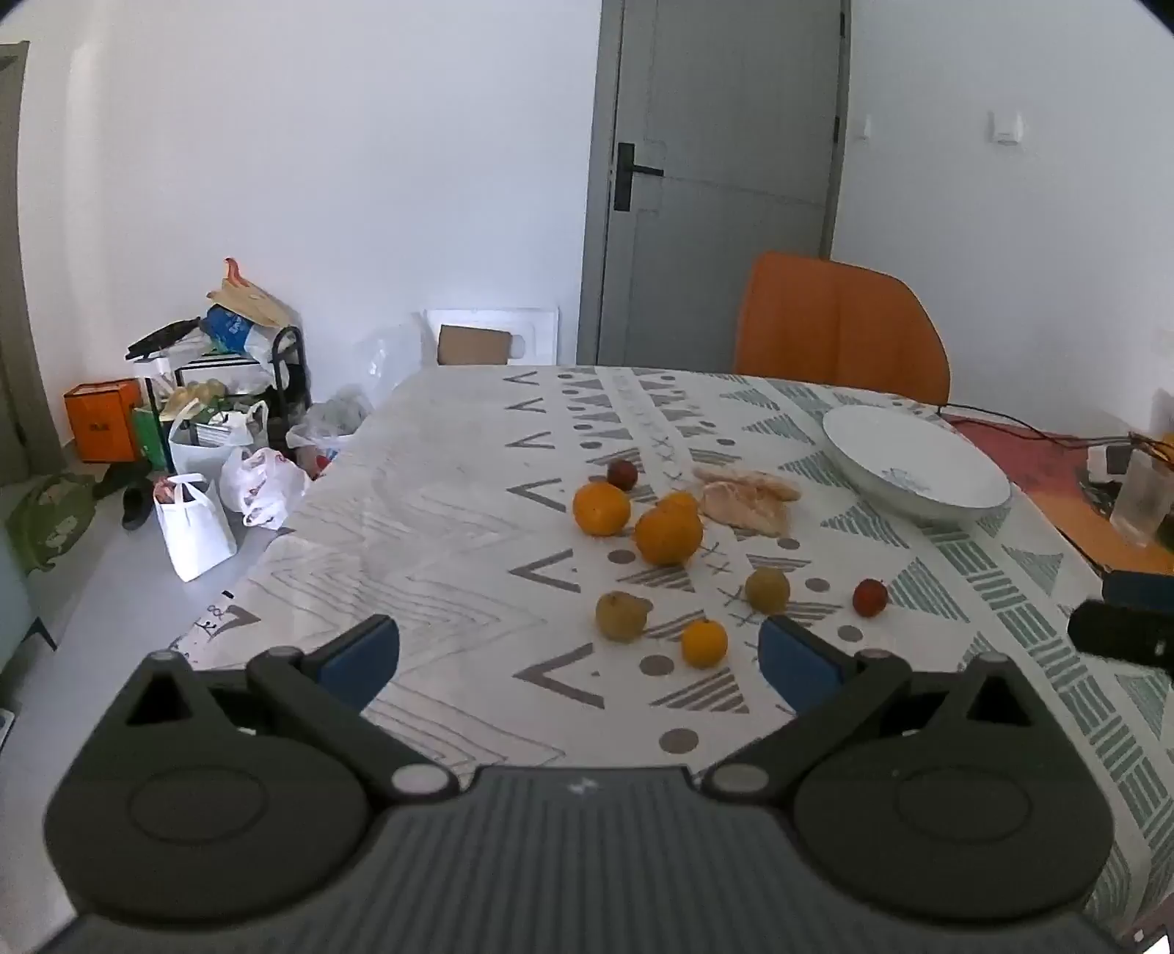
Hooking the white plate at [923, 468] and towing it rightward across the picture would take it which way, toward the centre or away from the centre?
Away from the centre.
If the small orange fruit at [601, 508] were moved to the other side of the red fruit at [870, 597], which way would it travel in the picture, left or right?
Right.
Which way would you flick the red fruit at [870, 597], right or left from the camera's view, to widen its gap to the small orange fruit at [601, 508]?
Right.
